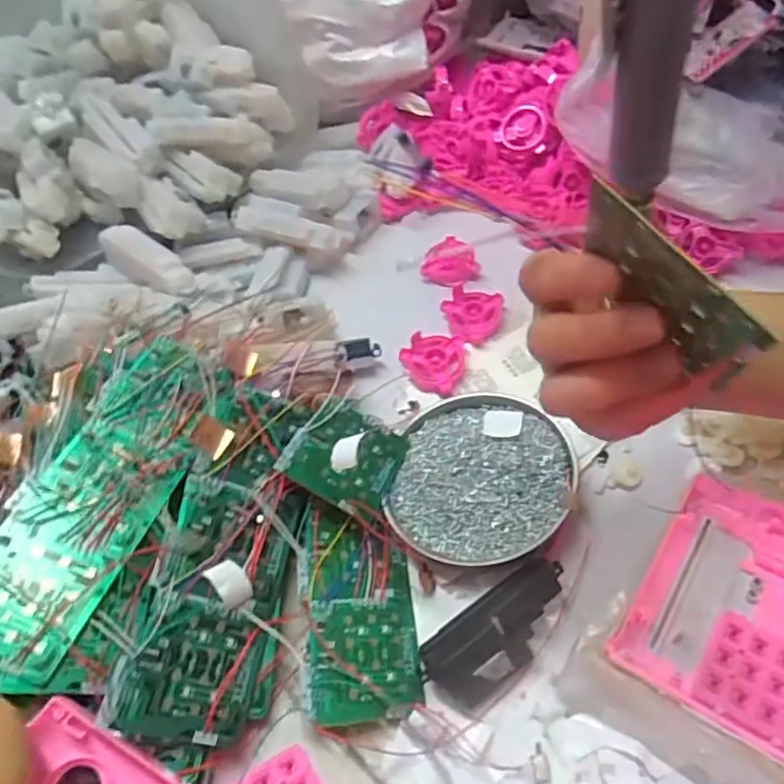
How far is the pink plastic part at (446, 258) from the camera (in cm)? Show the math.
Endpoints: (419, 267), (480, 267)
Actual span ≈ 5.8 cm
Span in pixels = 480 - 419 = 61 px
Focal length ≈ 630 px
Depth = focal length * actual span / span in pixels = 630 * 5.8 / 61 = 59.9 cm
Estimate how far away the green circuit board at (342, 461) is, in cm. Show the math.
Endpoints: (275, 416), (395, 477)
Actual span ≈ 9.4 cm
Span in pixels = sqrt((395 - 275)^2 + (477 - 416)^2) = 135 px
Depth = focal length * actual span / span in pixels = 630 * 9.4 / 135 = 43.9 cm
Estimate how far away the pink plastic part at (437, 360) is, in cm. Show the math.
Endpoints: (398, 360), (467, 360)
Actual span ≈ 5.7 cm
Span in pixels = 467 - 398 = 69 px
Depth = focal length * actual span / span in pixels = 630 * 5.7 / 69 = 52.0 cm
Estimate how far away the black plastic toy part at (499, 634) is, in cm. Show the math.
Endpoints: (425, 674), (562, 567)
Actual span ≈ 10.6 cm
Span in pixels = sqrt((562 - 425)^2 + (674 - 567)^2) = 174 px
Depth = focal length * actual span / span in pixels = 630 * 10.6 / 174 = 38.4 cm
